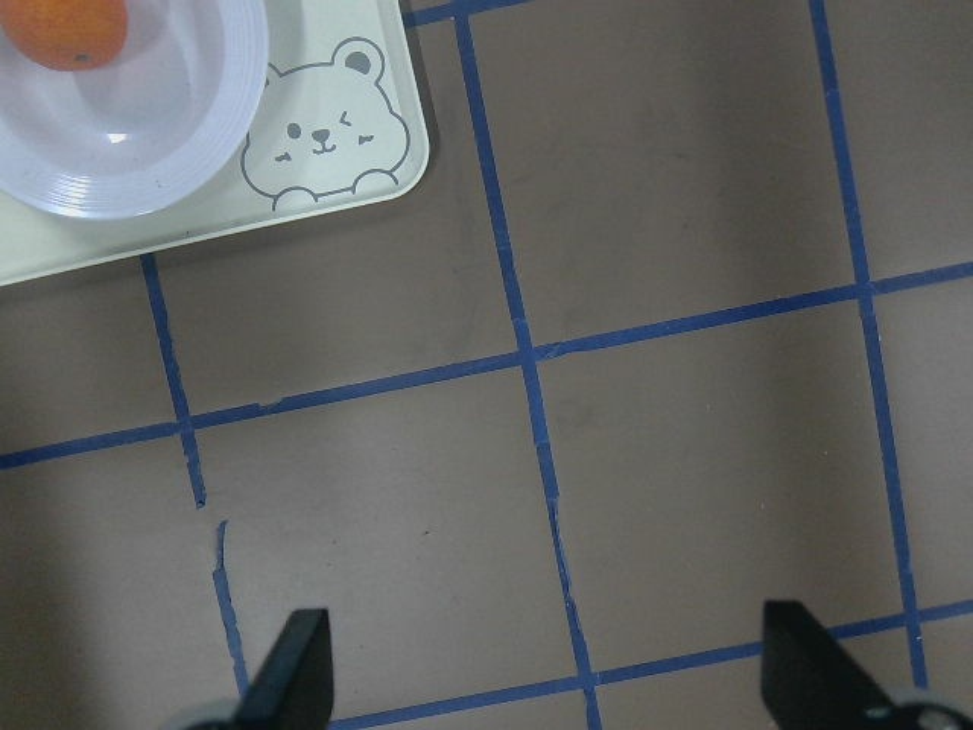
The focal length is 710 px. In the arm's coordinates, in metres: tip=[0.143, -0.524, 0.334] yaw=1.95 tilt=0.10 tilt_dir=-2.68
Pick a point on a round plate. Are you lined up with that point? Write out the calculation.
Round plate: at (189, 114)
Going straight down, the gripper lands at: (512, 440)
Offset right in the picture ≈ -0.213 m
Offset up in the picture ≈ 0.227 m
Picture right, in the arm's axes = (cos(yaw), sin(yaw)) = (cos(1.95), sin(1.95)) = (-0.370, 0.929)
Picture up, in the arm's axes = (-sin(yaw), cos(yaw)) = (-0.929, -0.370)
Move = offset right × picture right + offset up × picture up = -0.213 × (-0.370, 0.929) + 0.227 × (-0.929, -0.370) = (-0.132, -0.282) m
Target = tip + move = (0.143, -0.524) + (-0.132, -0.282) = (0.011, -0.806) m
Length of the move = √((-0.132)² + (-0.282)²) = 0.311 m
Lined up (within 0.02 m)? 0.311 ≥ 0.02, so no
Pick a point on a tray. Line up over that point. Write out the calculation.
Tray: at (228, 207)
Going straight down, the gripper lands at: (512, 440)
Offset right in the picture ≈ -0.189 m
Offset up in the picture ≈ 0.165 m
Picture right, in the arm's axes = (cos(yaw), sin(yaw)) = (cos(1.95), sin(1.95)) = (-0.370, 0.929)
Picture up, in the arm's axes = (-sin(yaw), cos(yaw)) = (-0.929, -0.370)
Move = offset right × picture right + offset up × picture up = -0.189 × (-0.370, 0.929) + 0.165 × (-0.929, -0.370) = (-0.083, -0.237) m
Target = tip + move = (0.143, -0.524) + (-0.083, -0.237) = (0.060, -0.761) m
Length of the move = √((-0.083)² + (-0.237)²) = 0.251 m
Lined up before the move (within 0.02 m)? 0.251 ≥ 0.02, so no
